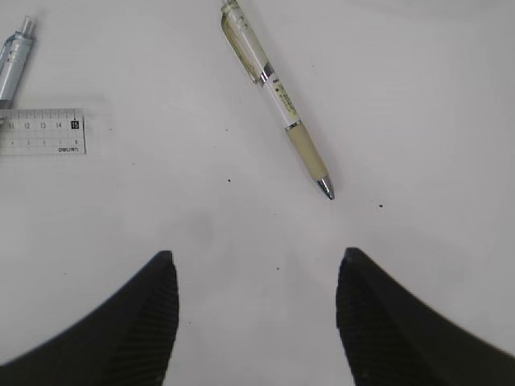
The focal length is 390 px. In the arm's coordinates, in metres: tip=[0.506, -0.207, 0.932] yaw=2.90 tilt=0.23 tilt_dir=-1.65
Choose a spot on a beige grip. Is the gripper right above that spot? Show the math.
Beige grip: pixel (299, 136)
Spot straight below the gripper: (259, 174)
Offset right in the picture: about 0.025 m
Offset up in the picture: about 0.026 m
Picture right, in the arm's axes = (cos(yaw), sin(yaw)) = (cos(2.90), sin(2.90)) = (-0.971, 0.239)
Picture up, in the arm's axes = (-sin(yaw), cos(yaw)) = (-0.239, -0.971)
Move = offset right * picture right + offset up * picture up = 0.025 * (-0.971, 0.239) + 0.026 * (-0.239, -0.971) = (-0.030, -0.019) m
New position = tip + move = (0.506, -0.207) + (-0.030, -0.019) = (0.476, -0.226) m
Distance to move = sqrt((-0.030)^2 + (-0.019)^2) = 0.036 m
Lined up (within 0.02 m)? 0.036 >= 0.02, so no
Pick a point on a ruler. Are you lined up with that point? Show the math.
Ruler: pixel (45, 130)
Spot straight below the gripper: (259, 174)
Offset right in the picture: about -0.133 m
Offset up in the picture: about 0.029 m
Picture right, in the arm's axes = (cos(yaw), sin(yaw)) = (cos(2.90), sin(2.90)) = (-0.971, 0.239)
Picture up, in the arm's axes = (-sin(yaw), cos(yaw)) = (-0.239, -0.971)
Move = offset right * picture right + offset up * picture up = -0.133 * (-0.971, 0.239) + 0.029 * (-0.239, -0.971) = (0.122, -0.060) m
New position = tip + move = (0.506, -0.207) + (0.122, -0.060) = (0.628, -0.267) m
Distance to move = sqrt(0.122^2 + (-0.060)^2) = 0.136 m
Lined up (within 0.02 m)? 0.136 >= 0.02, so no
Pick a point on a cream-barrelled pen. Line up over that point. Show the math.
Cream-barrelled pen: pixel (236, 28)
Spot straight below the gripper: (259, 174)
Offset right in the picture: about -0.014 m
Offset up in the picture: about 0.089 m
Picture right, in the arm's axes = (cos(yaw), sin(yaw)) = (cos(2.90), sin(2.90)) = (-0.971, 0.239)
Picture up, in the arm's axes = (-sin(yaw), cos(yaw)) = (-0.239, -0.971)
Move = offset right * picture right + offset up * picture up = -0.014 * (-0.971, 0.239) + 0.089 * (-0.239, -0.971) = (-0.008, -0.090) m
New position = tip + move = (0.506, -0.207) + (-0.008, -0.090) = (0.498, -0.297) m
Distance to move = sqrt((-0.008)^2 + (-0.090)^2) = 0.090 m
Lined up before moving (within 0.02 m)? 0.090 >= 0.02, so no
